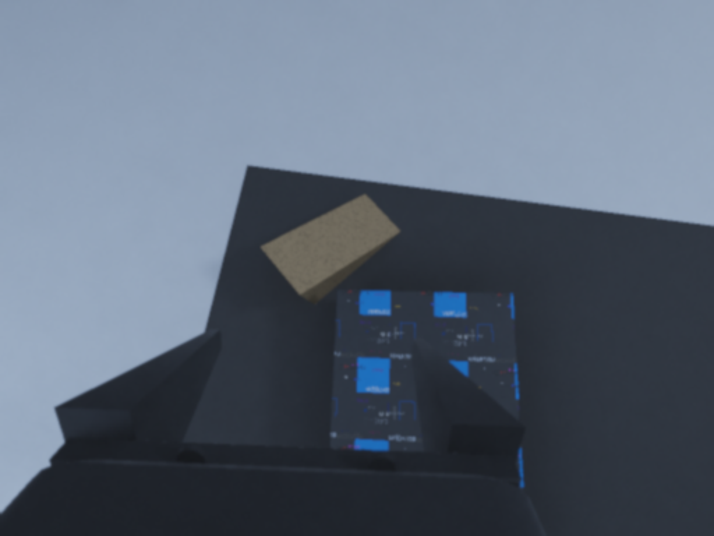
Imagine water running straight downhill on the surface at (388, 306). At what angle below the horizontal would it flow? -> 0°
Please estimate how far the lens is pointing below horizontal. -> 77°
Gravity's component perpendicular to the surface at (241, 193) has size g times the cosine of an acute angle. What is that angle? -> 2°
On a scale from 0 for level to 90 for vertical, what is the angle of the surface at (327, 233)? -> 30°
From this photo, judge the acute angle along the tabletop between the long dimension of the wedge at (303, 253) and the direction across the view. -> 40°
